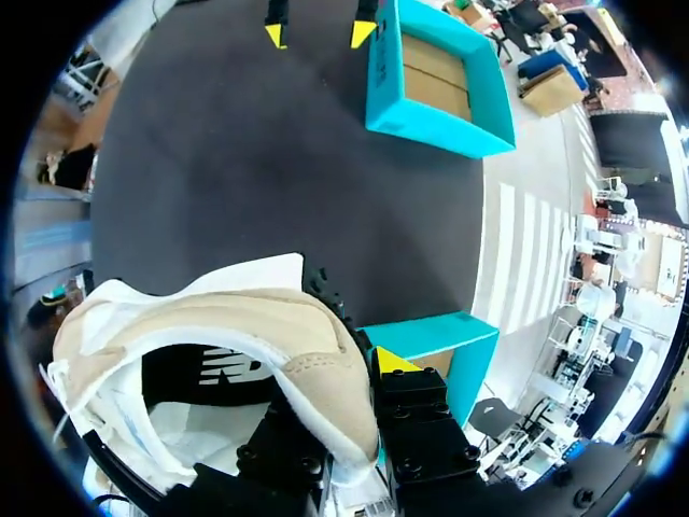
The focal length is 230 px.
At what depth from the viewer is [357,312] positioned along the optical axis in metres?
0.458

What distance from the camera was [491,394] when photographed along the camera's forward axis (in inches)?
86.30

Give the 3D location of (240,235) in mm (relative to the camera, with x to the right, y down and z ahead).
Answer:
(-209, -52, 357)

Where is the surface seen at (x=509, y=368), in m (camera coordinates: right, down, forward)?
(1.916, 1.326, 2.211)

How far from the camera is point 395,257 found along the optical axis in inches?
18.20

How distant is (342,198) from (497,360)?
8.361 feet

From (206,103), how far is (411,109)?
38.3 centimetres

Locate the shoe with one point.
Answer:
(216,357)

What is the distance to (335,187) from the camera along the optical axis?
397 mm

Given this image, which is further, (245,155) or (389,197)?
(389,197)

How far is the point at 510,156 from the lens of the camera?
153.3 cm

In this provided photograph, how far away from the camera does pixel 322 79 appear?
0.340m

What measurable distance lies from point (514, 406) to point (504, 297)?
8.996 feet

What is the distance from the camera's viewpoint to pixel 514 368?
2270 millimetres

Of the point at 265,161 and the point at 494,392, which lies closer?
the point at 265,161

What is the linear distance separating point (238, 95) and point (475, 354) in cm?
79.4

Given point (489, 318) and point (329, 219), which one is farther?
point (489, 318)

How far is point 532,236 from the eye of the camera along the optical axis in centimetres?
184.2
